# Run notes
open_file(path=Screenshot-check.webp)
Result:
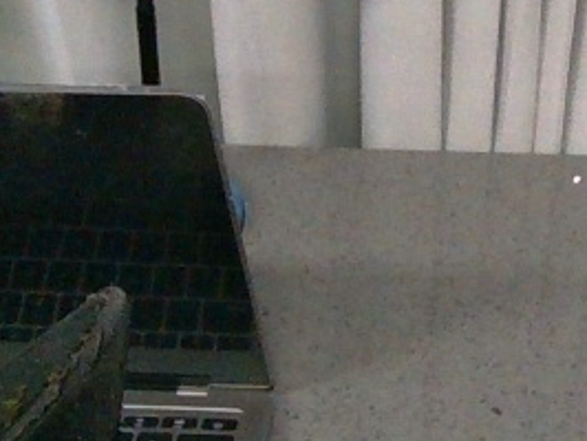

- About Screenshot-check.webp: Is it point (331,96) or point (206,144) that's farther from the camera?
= point (331,96)
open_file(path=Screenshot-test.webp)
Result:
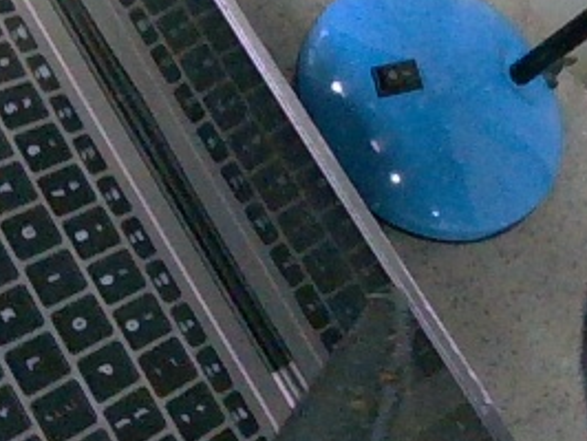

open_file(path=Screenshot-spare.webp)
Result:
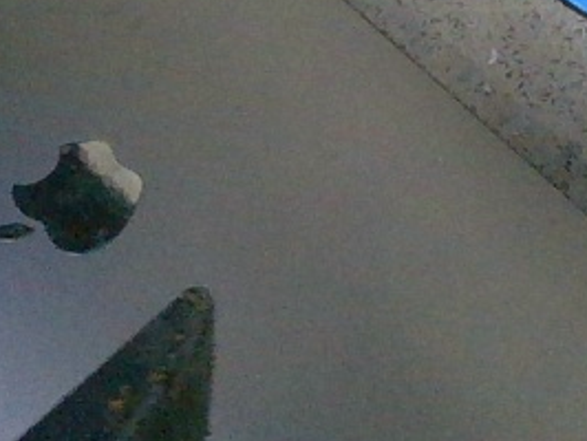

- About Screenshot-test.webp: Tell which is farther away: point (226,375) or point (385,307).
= point (226,375)
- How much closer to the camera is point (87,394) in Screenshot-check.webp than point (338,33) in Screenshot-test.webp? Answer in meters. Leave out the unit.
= 0.311
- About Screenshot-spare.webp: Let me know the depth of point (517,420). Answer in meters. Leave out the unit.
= 0.226
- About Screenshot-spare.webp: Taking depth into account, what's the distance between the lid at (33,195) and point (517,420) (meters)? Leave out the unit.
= 0.139
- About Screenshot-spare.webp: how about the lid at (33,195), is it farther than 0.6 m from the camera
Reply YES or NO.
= NO
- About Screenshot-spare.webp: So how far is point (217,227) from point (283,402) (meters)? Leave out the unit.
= 0.050
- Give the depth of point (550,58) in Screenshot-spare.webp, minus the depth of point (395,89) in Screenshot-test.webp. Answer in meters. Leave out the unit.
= -0.094
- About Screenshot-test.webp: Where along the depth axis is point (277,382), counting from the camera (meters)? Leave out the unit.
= 0.342
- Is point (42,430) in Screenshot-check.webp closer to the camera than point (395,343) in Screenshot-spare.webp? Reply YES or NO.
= YES
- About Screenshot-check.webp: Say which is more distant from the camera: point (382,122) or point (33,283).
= point (382,122)
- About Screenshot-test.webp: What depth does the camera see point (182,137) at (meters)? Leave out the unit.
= 0.369
